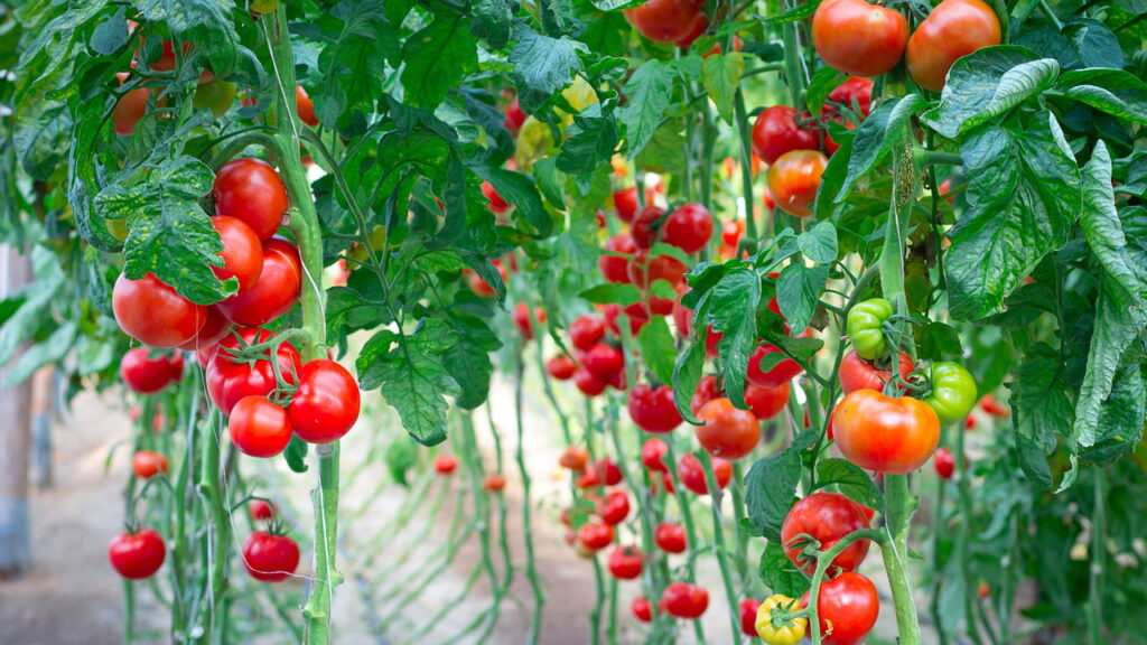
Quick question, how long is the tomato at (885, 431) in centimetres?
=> 7.4 cm
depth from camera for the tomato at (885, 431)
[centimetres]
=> 97.9 cm
